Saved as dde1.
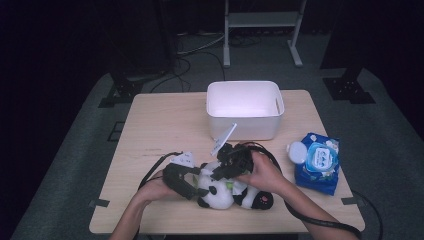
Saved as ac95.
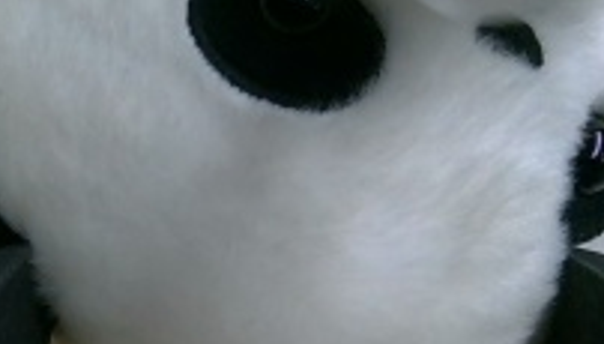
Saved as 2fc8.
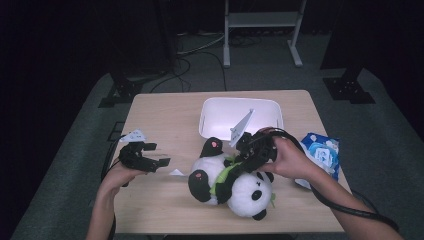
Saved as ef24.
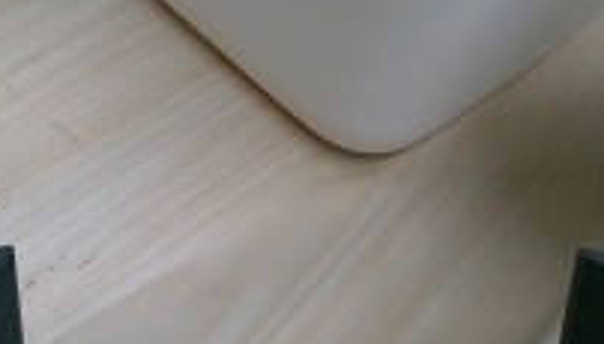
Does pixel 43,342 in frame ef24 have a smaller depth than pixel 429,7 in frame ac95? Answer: No
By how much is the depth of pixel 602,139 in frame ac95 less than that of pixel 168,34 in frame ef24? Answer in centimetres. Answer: 19.9 centimeters
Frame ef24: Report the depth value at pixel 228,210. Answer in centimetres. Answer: 23.7 centimeters
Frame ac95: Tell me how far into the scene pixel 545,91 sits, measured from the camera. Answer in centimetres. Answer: 9.1 centimeters
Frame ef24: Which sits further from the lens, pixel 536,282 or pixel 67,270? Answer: Pixel 536,282
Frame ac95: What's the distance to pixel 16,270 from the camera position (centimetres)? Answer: 7.6 centimeters
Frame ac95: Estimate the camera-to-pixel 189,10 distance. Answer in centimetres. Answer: 8.0 centimeters
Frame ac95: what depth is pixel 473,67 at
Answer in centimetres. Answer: 8.9 centimeters
